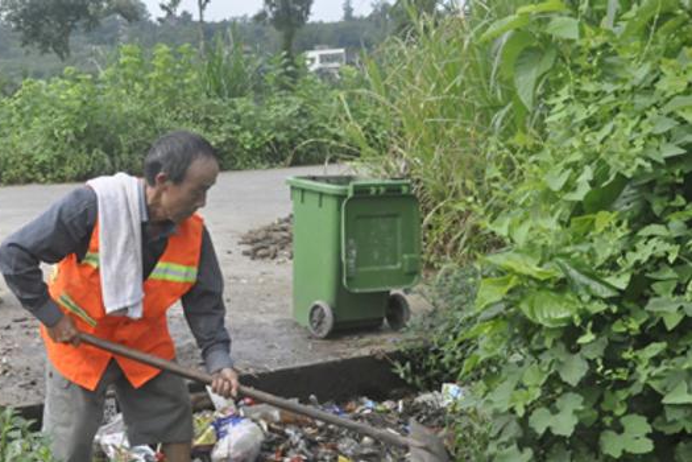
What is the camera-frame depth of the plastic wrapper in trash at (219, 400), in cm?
452.7
